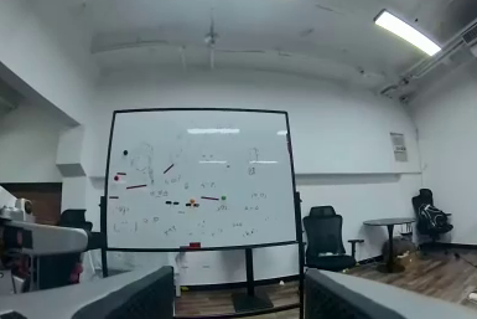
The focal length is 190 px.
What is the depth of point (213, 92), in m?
2.572
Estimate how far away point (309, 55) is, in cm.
238.6
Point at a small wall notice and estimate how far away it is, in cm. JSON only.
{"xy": [402, 148], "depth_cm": 297.8}
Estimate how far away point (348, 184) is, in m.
2.742
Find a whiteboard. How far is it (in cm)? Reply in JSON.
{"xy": [201, 179], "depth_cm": 115.8}
